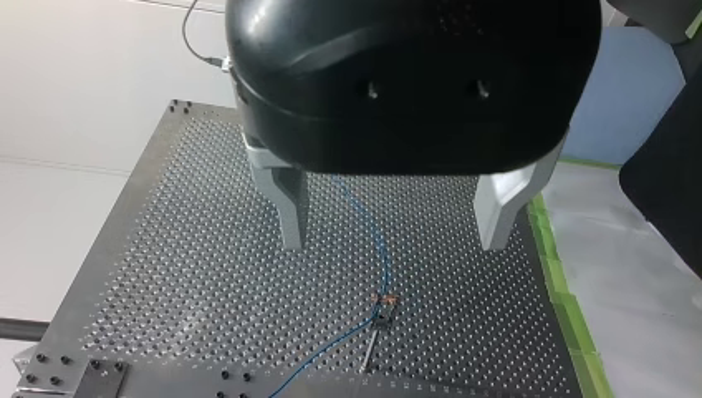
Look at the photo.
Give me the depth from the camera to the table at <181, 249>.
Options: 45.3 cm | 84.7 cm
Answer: 84.7 cm
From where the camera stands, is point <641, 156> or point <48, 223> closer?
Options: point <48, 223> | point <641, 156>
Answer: point <641, 156>
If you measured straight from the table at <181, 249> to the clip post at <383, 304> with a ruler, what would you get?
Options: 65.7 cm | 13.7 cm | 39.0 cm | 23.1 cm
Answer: 39.0 cm
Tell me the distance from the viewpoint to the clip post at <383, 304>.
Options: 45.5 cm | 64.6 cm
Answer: 64.6 cm
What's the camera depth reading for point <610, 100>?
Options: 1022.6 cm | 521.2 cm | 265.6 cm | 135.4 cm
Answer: 135.4 cm
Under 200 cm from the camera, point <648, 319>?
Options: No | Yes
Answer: Yes
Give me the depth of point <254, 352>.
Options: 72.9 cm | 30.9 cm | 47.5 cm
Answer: 72.9 cm
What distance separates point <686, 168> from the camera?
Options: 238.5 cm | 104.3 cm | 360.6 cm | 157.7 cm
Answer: 104.3 cm
